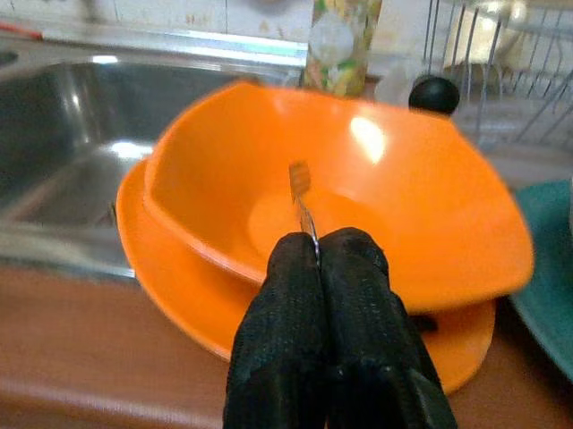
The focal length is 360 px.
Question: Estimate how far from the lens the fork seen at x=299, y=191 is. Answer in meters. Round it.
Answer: 0.25 m

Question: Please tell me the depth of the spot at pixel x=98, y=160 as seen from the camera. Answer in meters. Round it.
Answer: 0.57 m

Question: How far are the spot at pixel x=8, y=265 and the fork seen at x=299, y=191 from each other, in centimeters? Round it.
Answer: 18 cm

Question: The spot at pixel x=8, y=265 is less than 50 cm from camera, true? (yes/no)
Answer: yes

